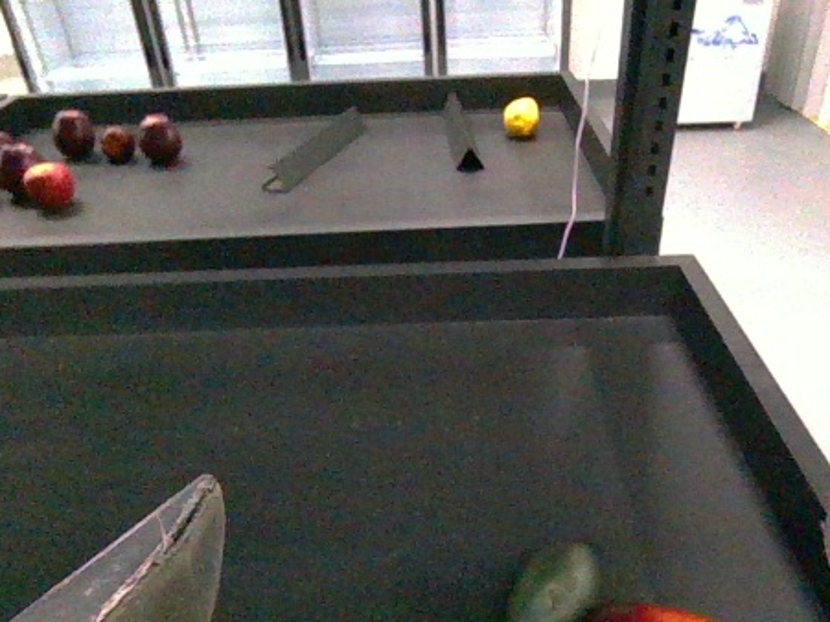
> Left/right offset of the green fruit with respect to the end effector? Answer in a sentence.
That's 54 mm right.
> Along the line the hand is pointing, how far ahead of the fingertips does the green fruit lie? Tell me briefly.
Around 273 mm to go.
